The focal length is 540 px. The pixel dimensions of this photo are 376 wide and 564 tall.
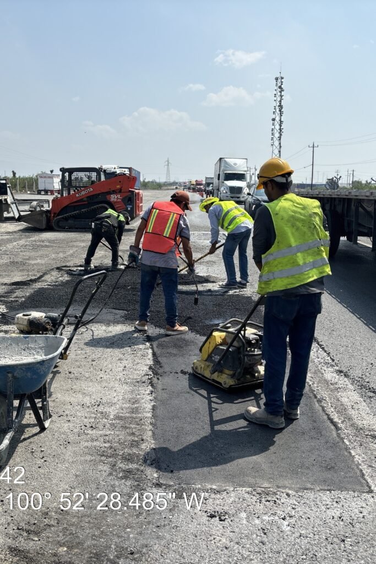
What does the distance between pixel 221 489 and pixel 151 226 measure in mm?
3804

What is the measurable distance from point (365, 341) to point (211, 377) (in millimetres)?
2437

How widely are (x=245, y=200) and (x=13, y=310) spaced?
29.3 metres

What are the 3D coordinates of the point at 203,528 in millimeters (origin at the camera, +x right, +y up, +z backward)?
(86, -1324, -2902)

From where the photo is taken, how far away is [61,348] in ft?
12.7

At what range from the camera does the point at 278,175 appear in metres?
4.02

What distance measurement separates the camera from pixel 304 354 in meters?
4.14

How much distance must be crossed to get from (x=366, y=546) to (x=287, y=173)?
253 cm

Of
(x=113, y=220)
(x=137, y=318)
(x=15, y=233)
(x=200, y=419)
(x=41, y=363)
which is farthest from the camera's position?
(x=15, y=233)

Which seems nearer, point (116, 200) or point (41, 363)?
point (41, 363)

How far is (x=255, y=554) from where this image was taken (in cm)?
271

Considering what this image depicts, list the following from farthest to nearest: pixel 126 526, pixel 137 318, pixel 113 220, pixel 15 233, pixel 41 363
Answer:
pixel 15 233
pixel 113 220
pixel 137 318
pixel 41 363
pixel 126 526

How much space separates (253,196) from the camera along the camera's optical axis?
29.1m

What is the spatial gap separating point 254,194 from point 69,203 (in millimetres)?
12673

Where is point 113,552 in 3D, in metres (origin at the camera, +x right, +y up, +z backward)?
(-0.38, -1.36, -2.71)

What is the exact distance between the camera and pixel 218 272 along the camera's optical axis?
11375mm

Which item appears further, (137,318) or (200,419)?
(137,318)

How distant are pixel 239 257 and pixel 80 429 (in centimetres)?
622

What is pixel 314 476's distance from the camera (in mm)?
3449

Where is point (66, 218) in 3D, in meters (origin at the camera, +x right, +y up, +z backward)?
(-4.73, 2.45, -20.97)

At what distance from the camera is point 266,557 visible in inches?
106

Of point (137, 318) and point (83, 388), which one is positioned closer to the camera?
point (83, 388)

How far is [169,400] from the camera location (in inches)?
181
